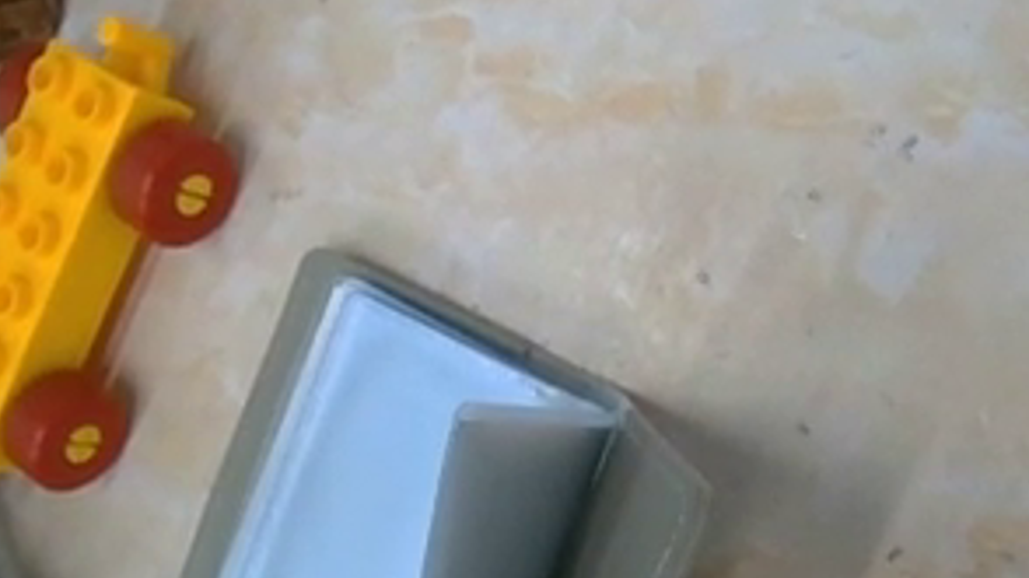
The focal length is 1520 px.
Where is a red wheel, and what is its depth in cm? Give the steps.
Pixel: (176, 176)
Endpoints: (129, 136), (218, 225)
Size in pixels = √((218 - 129)² + (225 - 136)²) = 126 px
Actual size ≈ 2.7 cm
Depth = focal length · actual size / size in pixels = 1520 · 2.7 / 126 = 32.6 cm
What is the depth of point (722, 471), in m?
0.288
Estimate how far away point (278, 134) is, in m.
0.346
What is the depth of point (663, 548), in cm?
24.5
